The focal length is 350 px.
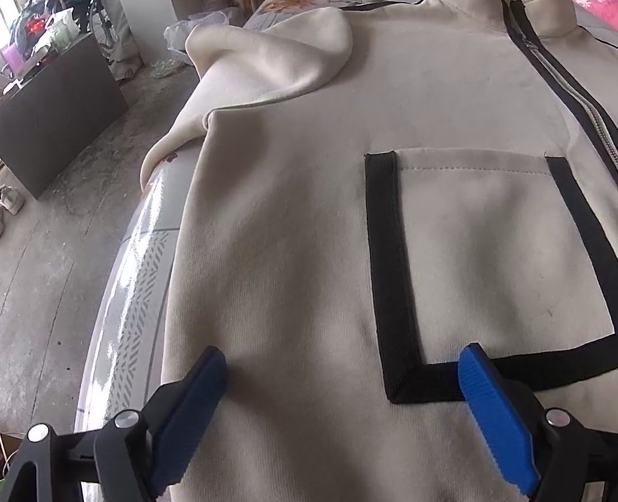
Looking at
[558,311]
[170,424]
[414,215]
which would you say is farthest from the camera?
[414,215]

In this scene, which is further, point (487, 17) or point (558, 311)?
point (487, 17)

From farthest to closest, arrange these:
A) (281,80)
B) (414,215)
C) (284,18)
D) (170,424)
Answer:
(284,18), (281,80), (414,215), (170,424)

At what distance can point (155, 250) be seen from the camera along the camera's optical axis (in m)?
0.17

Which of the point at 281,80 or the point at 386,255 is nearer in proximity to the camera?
the point at 386,255

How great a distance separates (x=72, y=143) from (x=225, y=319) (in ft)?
4.59

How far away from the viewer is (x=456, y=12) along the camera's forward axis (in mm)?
268

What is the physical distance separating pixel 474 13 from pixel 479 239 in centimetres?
28.4

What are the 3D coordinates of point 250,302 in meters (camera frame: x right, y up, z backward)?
(-0.023, -0.020, -0.132)

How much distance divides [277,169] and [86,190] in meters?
1.13

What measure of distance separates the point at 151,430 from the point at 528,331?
0.431 ft

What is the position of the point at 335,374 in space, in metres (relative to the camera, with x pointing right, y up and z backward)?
(0.009, -0.043, -0.114)

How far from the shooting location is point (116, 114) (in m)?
1.20

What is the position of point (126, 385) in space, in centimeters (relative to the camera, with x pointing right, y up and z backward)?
(-8.2, -5.8, -12.9)

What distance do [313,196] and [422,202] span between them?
0.05 m

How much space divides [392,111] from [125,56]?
5.920 feet

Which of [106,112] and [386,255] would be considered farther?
[106,112]

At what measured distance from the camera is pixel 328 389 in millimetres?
110

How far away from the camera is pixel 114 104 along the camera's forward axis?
45.89 inches

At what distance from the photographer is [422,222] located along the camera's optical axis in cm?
14.6

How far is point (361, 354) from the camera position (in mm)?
119

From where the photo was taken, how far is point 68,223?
0.93 m

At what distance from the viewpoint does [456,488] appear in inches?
3.38
